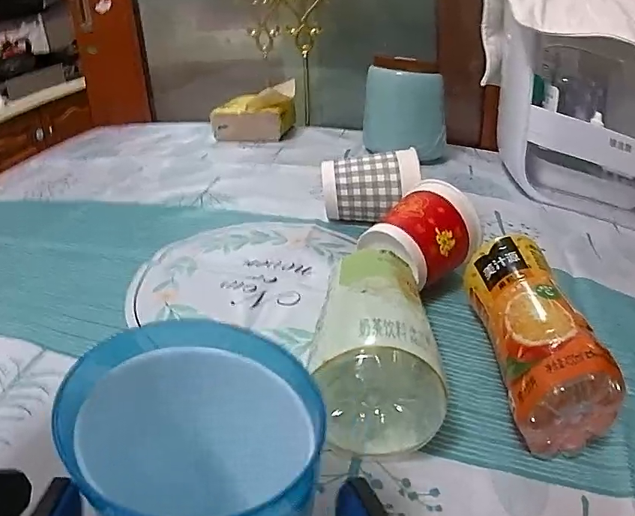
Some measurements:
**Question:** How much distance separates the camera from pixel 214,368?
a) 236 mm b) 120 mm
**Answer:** b) 120 mm

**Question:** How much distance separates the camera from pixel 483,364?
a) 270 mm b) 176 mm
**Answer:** a) 270 mm

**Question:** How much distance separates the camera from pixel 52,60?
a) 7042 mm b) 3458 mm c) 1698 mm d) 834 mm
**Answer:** c) 1698 mm

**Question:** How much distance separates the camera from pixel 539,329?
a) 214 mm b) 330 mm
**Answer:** a) 214 mm

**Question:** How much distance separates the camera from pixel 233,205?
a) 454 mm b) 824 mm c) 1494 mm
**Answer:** a) 454 mm

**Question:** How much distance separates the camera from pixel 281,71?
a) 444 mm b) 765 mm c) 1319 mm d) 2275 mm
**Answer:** b) 765 mm

